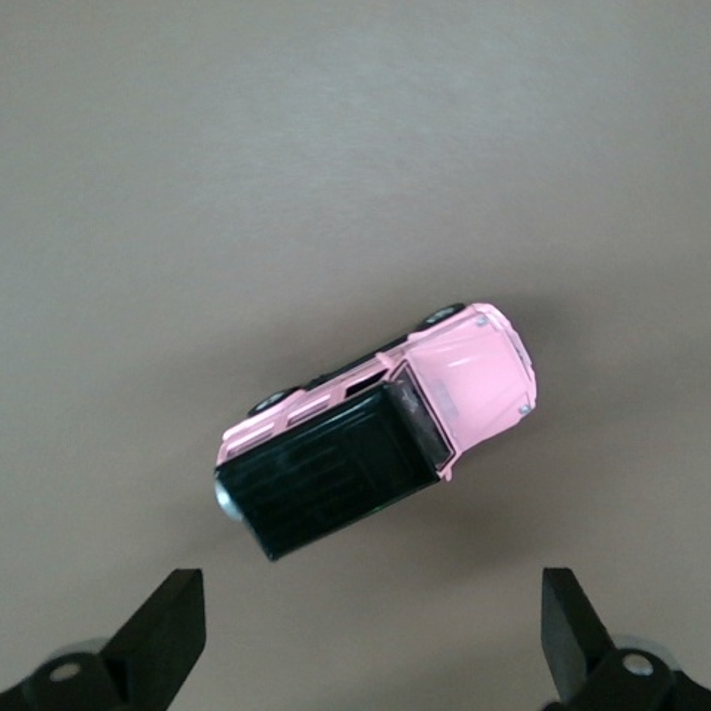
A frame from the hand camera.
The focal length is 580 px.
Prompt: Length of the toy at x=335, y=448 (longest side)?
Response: The length of the toy at x=335, y=448 is about 5.0 inches.

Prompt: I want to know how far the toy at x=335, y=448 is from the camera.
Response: The camera is separated from the toy at x=335, y=448 by 7.8 inches.

